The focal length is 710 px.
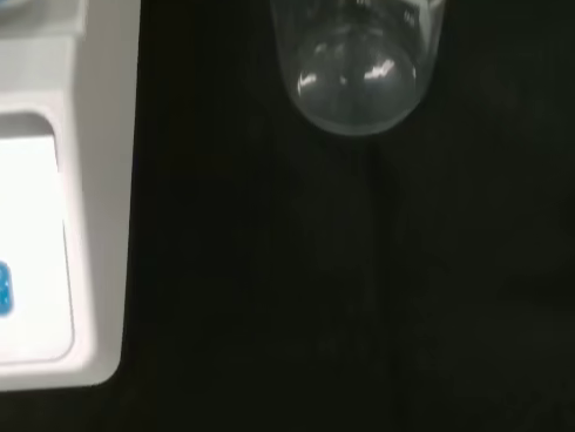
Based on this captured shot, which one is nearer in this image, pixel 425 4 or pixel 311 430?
pixel 425 4

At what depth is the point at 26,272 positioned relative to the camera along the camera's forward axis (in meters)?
0.18

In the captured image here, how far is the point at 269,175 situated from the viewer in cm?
22.9

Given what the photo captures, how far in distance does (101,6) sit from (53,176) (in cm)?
5.5

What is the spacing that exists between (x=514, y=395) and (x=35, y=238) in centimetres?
13.3

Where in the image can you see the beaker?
(353, 34)

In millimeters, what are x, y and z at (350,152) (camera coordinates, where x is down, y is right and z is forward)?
(-21, 20, 231)

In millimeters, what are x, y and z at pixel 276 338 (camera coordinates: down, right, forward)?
(35, -3, 207)

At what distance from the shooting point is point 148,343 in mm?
209

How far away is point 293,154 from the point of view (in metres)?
0.23

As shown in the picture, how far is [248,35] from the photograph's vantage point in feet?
0.83

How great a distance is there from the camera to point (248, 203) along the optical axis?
22.5 cm

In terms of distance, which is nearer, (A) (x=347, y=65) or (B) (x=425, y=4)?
(B) (x=425, y=4)

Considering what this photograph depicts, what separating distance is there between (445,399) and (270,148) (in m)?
0.10

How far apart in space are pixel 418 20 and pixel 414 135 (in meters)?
0.05

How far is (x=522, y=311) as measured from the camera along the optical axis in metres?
0.21

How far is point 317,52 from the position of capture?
214 mm

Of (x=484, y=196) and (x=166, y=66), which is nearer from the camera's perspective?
(x=484, y=196)
